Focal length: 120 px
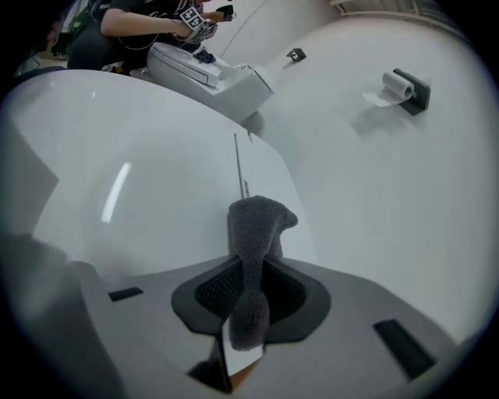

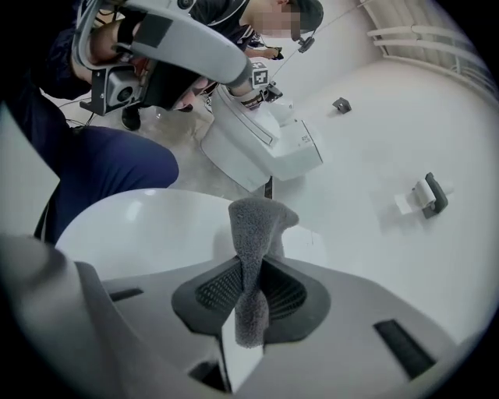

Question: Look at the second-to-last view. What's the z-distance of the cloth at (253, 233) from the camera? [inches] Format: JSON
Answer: {"answer_in": 4.1}

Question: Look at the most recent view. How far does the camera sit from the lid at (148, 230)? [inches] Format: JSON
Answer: {"answer_in": 4.1}

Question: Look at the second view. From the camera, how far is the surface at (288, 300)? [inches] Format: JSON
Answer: {"answer_in": 2.5}

